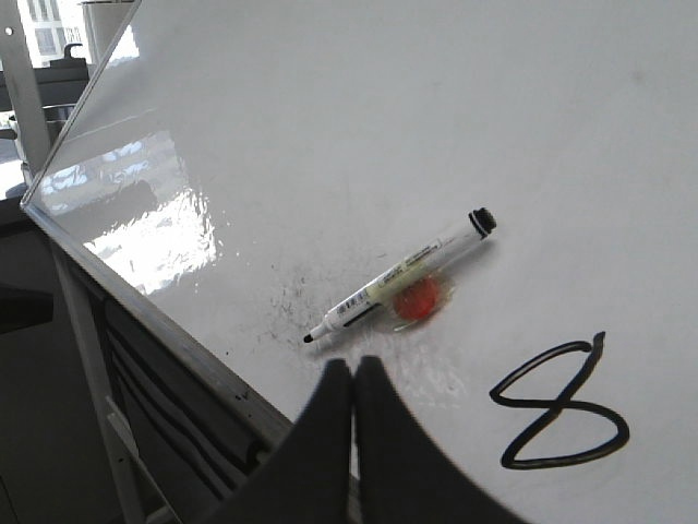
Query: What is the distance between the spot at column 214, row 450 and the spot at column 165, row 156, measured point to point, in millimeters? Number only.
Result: 317
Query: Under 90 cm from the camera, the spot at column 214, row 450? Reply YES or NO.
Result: YES
